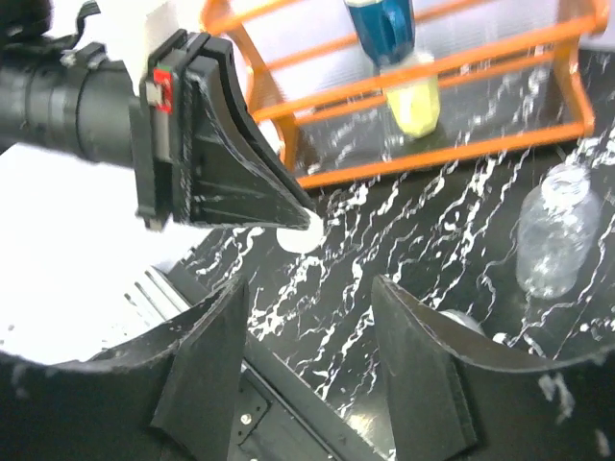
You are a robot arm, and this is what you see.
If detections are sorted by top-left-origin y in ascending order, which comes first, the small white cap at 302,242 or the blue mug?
the blue mug

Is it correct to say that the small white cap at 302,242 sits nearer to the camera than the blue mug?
yes

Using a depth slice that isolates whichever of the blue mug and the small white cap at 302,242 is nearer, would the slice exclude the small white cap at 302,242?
no

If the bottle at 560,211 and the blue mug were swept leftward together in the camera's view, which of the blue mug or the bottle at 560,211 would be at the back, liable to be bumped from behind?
the bottle

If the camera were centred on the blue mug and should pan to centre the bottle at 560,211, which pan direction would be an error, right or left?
left

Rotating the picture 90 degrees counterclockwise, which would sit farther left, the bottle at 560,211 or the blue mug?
the blue mug

